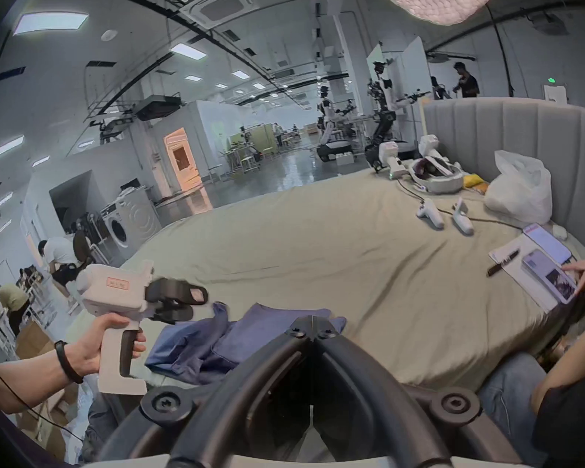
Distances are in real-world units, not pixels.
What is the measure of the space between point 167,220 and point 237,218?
12.406ft

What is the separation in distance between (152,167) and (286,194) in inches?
304.29

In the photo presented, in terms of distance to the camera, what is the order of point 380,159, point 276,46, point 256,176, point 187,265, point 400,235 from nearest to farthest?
point 400,235 → point 187,265 → point 380,159 → point 256,176 → point 276,46

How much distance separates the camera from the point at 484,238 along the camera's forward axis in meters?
0.386

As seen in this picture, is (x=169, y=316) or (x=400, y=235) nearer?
(x=169, y=316)

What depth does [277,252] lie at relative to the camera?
2.122 ft

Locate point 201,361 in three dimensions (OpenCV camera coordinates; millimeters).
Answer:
(-181, 246, 337)

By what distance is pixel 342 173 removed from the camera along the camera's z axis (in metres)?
3.079

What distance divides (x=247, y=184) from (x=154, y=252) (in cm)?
368.5

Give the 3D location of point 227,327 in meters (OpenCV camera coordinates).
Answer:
(-0.143, 0.201, 0.416)

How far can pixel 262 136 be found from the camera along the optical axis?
680.1 centimetres

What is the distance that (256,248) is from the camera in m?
0.701

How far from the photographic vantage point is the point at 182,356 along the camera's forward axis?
35.4 cm

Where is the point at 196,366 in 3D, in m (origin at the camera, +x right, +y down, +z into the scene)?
(-0.193, 0.257, 0.332)

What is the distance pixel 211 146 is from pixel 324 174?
5.031 meters

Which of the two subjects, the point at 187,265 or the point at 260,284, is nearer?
the point at 260,284

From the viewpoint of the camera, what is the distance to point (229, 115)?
6929 millimetres

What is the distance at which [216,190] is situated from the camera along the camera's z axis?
16.506 feet

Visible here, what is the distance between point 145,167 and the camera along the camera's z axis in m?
6.416

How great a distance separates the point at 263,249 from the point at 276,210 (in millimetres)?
328

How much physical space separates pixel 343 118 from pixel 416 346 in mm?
4309

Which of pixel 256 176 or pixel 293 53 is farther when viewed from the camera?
pixel 293 53

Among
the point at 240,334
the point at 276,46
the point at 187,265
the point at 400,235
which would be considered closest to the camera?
the point at 240,334
